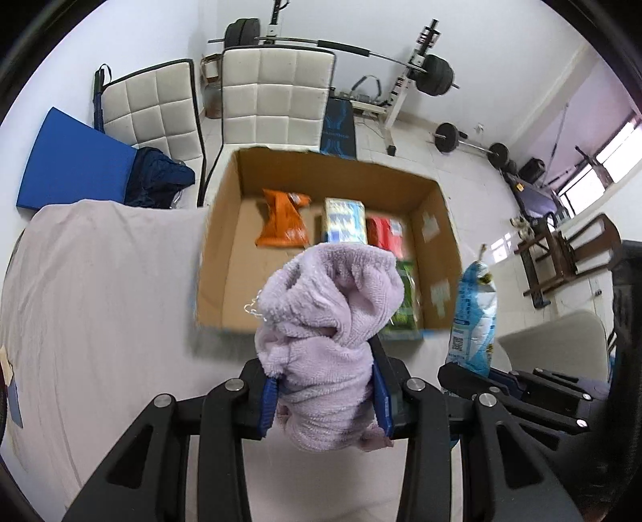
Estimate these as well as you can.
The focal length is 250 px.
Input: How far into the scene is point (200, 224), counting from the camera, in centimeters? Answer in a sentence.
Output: The estimated depth of point (200, 224) from the camera is 42.6 centimeters.
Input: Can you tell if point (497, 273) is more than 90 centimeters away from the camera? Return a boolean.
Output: true
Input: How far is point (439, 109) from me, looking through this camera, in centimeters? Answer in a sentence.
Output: The z-distance from the camera to point (439, 109) is 183.5 centimeters.
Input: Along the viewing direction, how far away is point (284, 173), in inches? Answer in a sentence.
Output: Looking through the camera, point (284, 173) is about 17.0 inches away.
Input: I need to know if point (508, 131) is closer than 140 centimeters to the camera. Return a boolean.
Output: false
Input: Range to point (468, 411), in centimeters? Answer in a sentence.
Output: The estimated depth of point (468, 411) from the camera is 6.6 centimeters.
